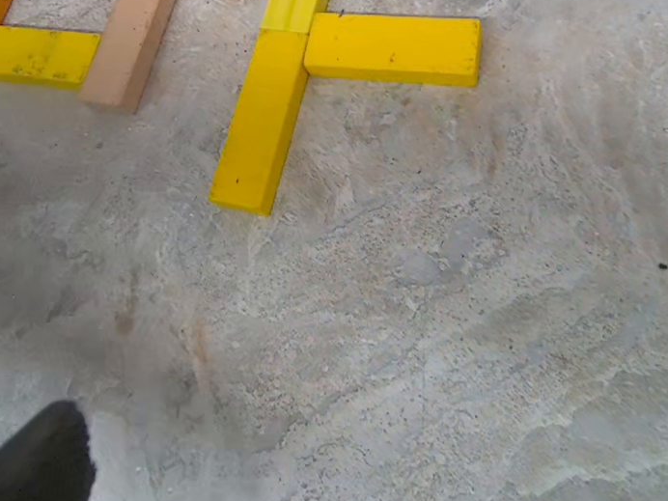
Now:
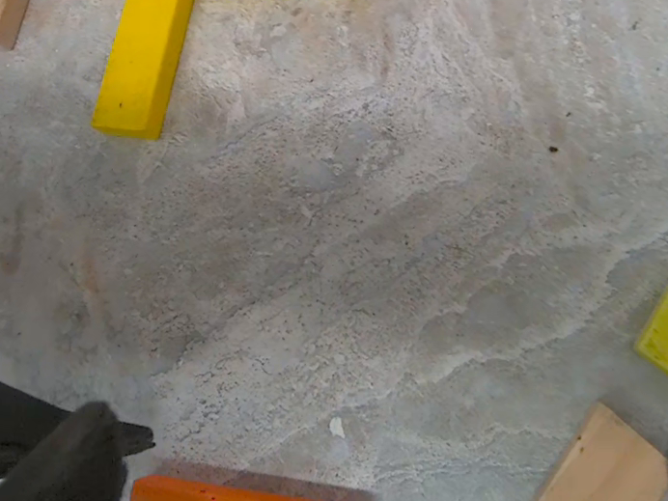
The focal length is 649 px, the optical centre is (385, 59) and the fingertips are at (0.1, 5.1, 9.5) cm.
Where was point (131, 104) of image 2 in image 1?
[248, 181]
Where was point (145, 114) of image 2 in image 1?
[260, 192]
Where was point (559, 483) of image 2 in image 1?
out of view
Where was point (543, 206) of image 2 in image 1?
[652, 324]
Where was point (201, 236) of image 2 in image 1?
[307, 317]
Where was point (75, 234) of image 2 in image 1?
[187, 301]
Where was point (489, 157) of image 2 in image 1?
[597, 268]
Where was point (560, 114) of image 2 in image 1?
out of view
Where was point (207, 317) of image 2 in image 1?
[310, 400]
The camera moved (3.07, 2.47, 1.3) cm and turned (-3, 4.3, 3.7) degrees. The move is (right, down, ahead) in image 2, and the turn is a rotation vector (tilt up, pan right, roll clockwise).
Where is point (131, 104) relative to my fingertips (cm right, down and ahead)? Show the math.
Match in image 1: (248, 181)
Lens distortion: small
Without the rotation = (248, 181) rotated by (3, -4.3, -3.7) degrees = (205, 158)
Disparity in x = 205 − 131 = 74 px
Pixels from centre = 205 − 385 = -180 px
Depth = (focal length × move right − pixels from centre × move ahead) ÷ disparity = (649 × 3.07 − (-180) × 1.3) ÷ 74 = (1992.43 − (-234)) ÷ 74 = 2226.43 ÷ 74 = 30.1 cm
Right of the camera ≈ -11.7 cm
Down from the camera ≈ 1.9 cm
Offset = (right, down, depth) − fingertips = (-11.7, 1.9, 30.1) − (0.1, 5.1, 9.5) = (-11.8, -3.2, 20.6) cm
Between the fingers? no
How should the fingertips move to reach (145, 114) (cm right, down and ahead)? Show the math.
Match in image 1: (260, 192)
Lens distortion: small
Without the rotation = (260, 192) rotated by (3, -4.3, -3.7) degrees = (218, 168)
Disparity in x = 218 − 145 = 73 px
Pixels from centre = 218 − 385 = -167 px
Depth = (focal length × move right − pixels from centre × move ahead) ÷ disparity = (649 × 3.07 − (-167) × 1.3) ÷ 73 = (1992.43 − (-217.1)) ÷ 73 = 2209.53 ÷ 73 = 30.3 cm
Right of the camera ≈ -11.2 cm
Down from the camera ≈ 2.4 cm
Offset = (right, down, depth) − fingertips = (-11.2, 2.4, 30.3) − (0.1, 5.1, 9.5) = (-11.3, -2.7, 20.8) cm
Between the fingers? no
